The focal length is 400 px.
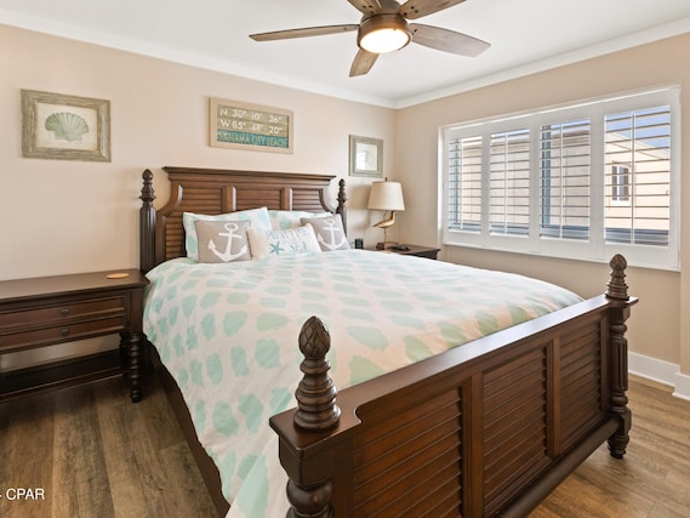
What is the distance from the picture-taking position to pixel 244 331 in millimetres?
1513

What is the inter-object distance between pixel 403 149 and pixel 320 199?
1.29m

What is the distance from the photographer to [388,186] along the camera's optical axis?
4214mm

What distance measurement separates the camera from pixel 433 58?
3276 mm

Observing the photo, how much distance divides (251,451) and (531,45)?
3254 millimetres

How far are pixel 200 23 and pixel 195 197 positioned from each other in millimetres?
1222

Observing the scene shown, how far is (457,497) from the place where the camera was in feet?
4.16

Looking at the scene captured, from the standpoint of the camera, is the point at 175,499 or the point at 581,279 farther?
the point at 581,279

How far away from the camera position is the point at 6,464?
194 centimetres

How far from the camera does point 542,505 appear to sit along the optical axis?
5.60 ft

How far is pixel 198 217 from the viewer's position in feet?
10.1

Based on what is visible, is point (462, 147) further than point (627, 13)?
Yes

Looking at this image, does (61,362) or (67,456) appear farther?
(61,362)

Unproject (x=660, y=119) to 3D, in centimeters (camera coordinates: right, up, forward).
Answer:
(215, 95, 276)

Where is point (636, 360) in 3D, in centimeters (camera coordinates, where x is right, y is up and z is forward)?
(216, -75, 300)

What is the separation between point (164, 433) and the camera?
87.1 inches

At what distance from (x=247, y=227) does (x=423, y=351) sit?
2049 mm

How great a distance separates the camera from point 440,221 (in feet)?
14.1

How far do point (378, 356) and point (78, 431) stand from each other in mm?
1979

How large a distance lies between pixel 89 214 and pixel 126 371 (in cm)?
115

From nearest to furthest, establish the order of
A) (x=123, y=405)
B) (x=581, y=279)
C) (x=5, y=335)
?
(x=5, y=335) < (x=123, y=405) < (x=581, y=279)

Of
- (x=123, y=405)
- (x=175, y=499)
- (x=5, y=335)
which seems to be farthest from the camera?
(x=123, y=405)

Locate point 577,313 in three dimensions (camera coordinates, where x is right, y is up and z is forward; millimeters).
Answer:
(1009, -236, 1752)
